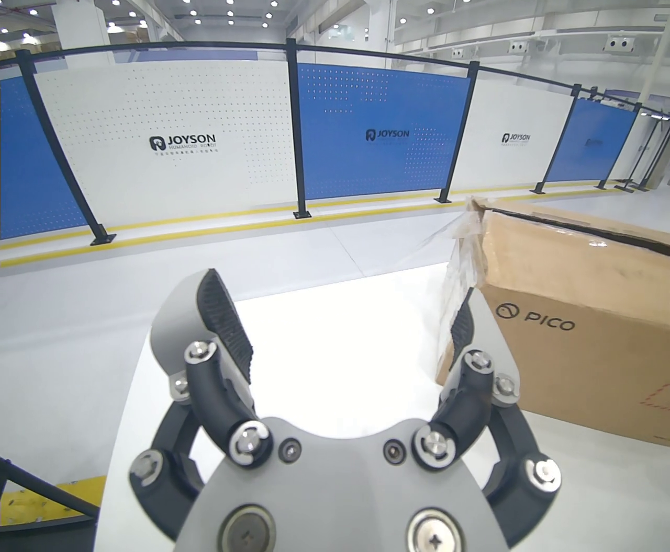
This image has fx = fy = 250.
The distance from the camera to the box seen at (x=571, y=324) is 20.2 cm.
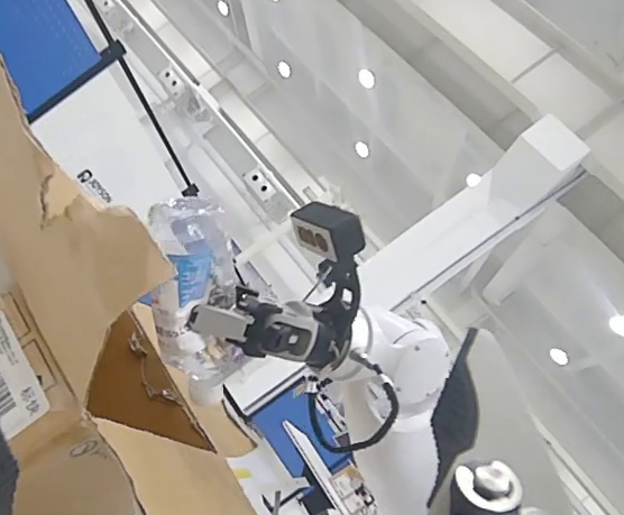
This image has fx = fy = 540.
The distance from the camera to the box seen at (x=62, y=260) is 25.1 cm.
